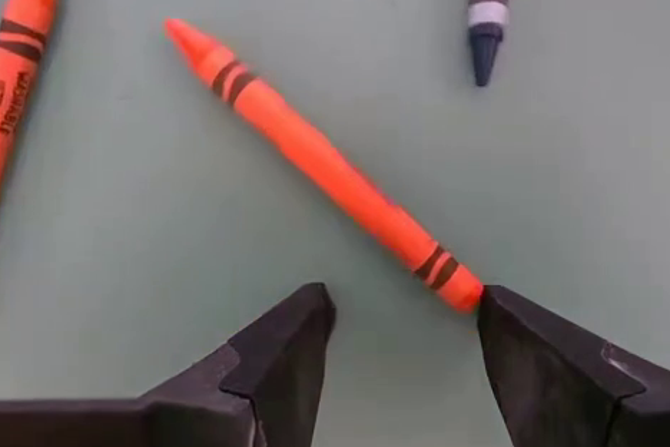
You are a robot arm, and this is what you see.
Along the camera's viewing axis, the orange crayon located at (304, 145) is 9.6 cm out.
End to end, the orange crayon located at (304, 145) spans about 8.8 cm.
